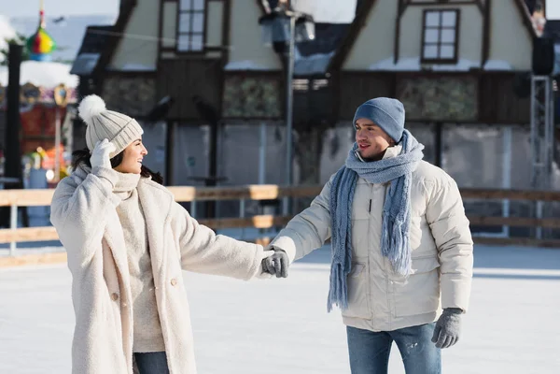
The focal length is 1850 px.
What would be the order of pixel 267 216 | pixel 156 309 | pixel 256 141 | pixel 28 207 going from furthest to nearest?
pixel 256 141, pixel 28 207, pixel 267 216, pixel 156 309

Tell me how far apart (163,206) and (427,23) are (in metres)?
30.8

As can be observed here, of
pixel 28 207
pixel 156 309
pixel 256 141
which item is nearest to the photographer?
pixel 156 309

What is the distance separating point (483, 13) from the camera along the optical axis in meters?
36.7

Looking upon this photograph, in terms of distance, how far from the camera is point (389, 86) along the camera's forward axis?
125 ft

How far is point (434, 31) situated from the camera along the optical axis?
3748 centimetres

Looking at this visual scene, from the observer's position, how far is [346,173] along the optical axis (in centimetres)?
747

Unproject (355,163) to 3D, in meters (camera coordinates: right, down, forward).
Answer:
(0.30, -0.09, 7.38)

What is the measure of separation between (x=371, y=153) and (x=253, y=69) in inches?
1276

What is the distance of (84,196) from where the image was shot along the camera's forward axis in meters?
6.68

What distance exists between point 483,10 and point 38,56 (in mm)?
29948

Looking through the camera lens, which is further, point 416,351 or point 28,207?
point 28,207

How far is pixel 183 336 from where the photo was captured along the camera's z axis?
22.7ft

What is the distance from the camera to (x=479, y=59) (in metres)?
37.2

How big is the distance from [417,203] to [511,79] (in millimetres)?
29875

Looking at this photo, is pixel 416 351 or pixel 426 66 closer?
pixel 416 351

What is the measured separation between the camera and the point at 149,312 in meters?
6.88

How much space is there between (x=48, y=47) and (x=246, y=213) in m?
26.9

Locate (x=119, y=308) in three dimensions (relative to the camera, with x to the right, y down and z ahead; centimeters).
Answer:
(-59, 44, 674)

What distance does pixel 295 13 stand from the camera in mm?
32092

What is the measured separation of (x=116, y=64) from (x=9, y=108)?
30.7 ft

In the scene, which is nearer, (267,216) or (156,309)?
(156,309)

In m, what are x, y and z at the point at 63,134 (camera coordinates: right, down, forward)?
(-7.59, -1.84, 64.81)
